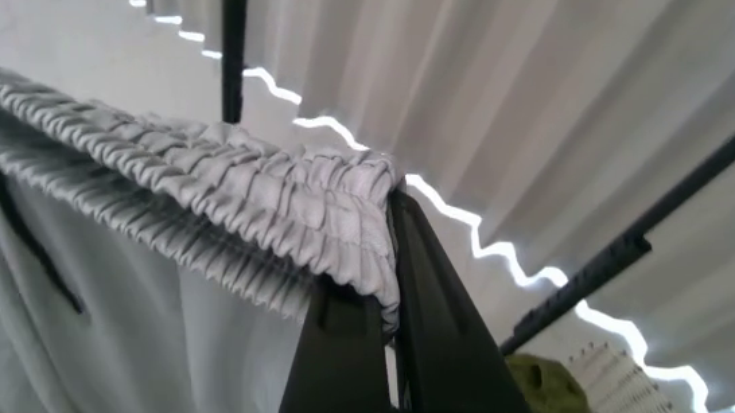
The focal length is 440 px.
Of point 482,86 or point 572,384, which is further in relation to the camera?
point 482,86

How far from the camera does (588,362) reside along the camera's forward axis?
2.676 feet

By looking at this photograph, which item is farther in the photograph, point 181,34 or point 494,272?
point 181,34

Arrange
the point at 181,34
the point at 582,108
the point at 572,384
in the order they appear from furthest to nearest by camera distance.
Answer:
the point at 181,34
the point at 582,108
the point at 572,384

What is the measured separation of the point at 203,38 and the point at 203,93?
1.062ft

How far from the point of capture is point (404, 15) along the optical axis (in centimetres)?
129.3

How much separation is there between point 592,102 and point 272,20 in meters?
1.129

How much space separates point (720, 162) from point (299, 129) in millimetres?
1368

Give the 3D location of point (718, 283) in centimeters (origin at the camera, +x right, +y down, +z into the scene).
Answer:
(90.1, 19.8, 116.8)

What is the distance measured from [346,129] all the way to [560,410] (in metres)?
1.250

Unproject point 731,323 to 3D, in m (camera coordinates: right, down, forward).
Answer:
(0.944, 0.305, 1.179)

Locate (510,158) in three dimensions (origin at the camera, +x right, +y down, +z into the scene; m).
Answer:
(0.425, -0.145, 1.338)

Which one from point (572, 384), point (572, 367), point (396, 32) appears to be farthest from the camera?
point (396, 32)

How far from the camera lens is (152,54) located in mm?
1720

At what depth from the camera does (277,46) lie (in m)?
1.675

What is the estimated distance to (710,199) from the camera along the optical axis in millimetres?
1077

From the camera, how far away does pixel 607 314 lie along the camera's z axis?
4.637 ft

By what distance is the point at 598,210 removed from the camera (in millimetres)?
1230

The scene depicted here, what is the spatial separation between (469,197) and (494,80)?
0.418 meters

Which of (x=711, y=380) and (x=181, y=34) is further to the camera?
(x=181, y=34)

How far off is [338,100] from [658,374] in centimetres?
136.6

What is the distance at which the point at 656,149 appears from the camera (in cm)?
108.0

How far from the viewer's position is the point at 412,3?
49.66 inches
